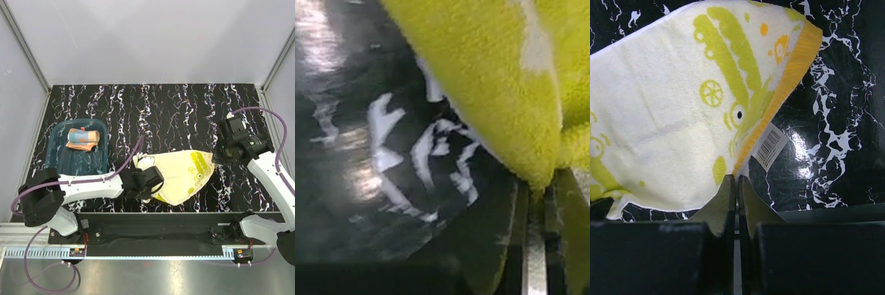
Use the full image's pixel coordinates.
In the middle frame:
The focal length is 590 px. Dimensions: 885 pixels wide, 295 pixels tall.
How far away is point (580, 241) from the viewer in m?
0.090

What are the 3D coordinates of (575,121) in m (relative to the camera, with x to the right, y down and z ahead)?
(0.031, -0.006, 0.136)

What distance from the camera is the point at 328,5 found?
0.148 meters

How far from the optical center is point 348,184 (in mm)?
170

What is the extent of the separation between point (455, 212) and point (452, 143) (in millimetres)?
22

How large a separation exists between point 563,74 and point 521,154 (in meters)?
0.021

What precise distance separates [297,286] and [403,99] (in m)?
0.124

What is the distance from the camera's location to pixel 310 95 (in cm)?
15.8

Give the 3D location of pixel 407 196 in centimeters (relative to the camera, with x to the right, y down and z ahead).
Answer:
(-0.9, 1.3, 17.1)

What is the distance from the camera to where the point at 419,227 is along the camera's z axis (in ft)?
0.577

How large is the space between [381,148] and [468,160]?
2.4 cm

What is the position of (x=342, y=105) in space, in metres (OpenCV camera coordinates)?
(-0.025, -0.011, 0.159)

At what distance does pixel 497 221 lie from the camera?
0.101 meters

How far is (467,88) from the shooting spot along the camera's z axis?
0.125m

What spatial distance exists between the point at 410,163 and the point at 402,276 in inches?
5.16

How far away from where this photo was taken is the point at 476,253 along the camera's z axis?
88 millimetres

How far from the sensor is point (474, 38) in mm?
122
